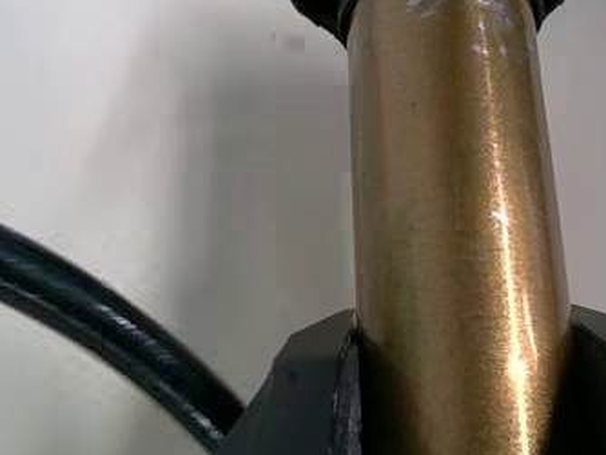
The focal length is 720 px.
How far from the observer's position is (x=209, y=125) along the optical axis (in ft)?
0.450

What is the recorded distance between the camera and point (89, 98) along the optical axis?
14.3cm

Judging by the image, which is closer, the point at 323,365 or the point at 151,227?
the point at 323,365

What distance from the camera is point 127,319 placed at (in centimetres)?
7.8

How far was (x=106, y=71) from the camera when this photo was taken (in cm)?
14.5

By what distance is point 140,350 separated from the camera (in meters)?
0.076

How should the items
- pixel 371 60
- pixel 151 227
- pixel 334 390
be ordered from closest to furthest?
pixel 334 390 → pixel 371 60 → pixel 151 227

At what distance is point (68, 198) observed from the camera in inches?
5.26

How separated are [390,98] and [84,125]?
0.073 m

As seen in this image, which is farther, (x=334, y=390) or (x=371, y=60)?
(x=371, y=60)

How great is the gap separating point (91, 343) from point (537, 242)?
5.1 centimetres

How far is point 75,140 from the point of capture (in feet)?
0.455

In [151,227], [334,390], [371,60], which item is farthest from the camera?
[151,227]

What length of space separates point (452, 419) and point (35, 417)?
0.071m

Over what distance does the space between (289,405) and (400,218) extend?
2.6 centimetres

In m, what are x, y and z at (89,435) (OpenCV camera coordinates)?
(-0.032, 0.032, 0.114)

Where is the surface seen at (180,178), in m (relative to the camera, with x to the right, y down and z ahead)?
(-0.021, -0.009, 0.133)

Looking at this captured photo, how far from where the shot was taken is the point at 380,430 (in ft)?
0.255

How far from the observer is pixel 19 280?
0.083m

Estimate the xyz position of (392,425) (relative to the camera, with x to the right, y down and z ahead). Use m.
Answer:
(0.010, 0.021, 0.076)
